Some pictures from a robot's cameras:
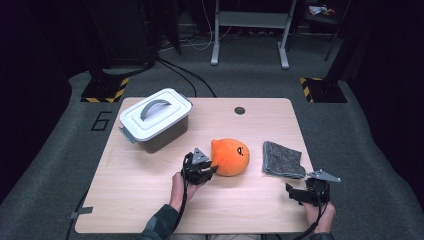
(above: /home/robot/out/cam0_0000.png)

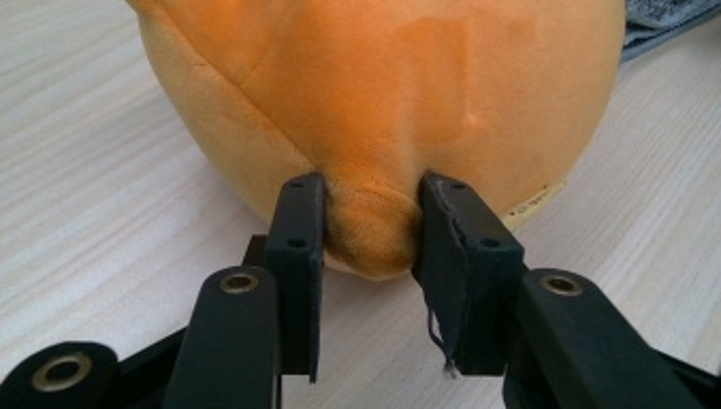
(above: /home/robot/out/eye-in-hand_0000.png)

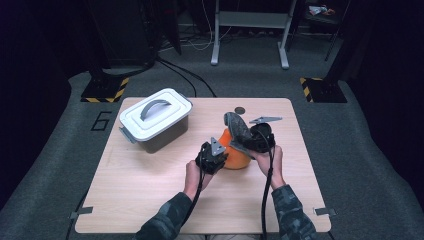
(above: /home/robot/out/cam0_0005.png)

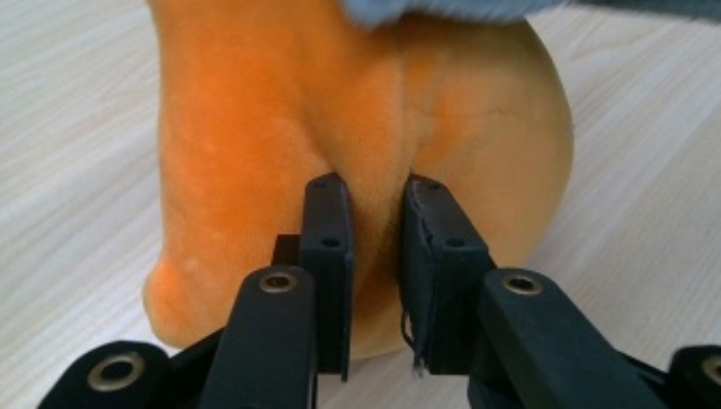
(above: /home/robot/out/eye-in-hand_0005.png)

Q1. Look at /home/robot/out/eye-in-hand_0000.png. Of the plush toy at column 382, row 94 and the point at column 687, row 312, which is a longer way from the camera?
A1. The point at column 687, row 312.

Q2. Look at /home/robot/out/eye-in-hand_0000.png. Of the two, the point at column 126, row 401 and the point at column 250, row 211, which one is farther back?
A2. The point at column 250, row 211 lies farther out.

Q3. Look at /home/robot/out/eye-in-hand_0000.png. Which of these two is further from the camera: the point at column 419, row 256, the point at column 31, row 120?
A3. The more distant is the point at column 31, row 120.

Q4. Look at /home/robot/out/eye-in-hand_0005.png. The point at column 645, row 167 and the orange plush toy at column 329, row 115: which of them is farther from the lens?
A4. Probably the point at column 645, row 167.

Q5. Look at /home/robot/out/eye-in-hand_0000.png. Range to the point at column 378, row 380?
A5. Its depth is about 0.145 m.

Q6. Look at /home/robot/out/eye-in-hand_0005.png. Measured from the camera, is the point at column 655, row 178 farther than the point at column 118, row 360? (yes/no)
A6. yes

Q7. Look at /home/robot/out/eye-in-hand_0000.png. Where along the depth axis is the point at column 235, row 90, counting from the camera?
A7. It's roughly 0.097 m from the lens.

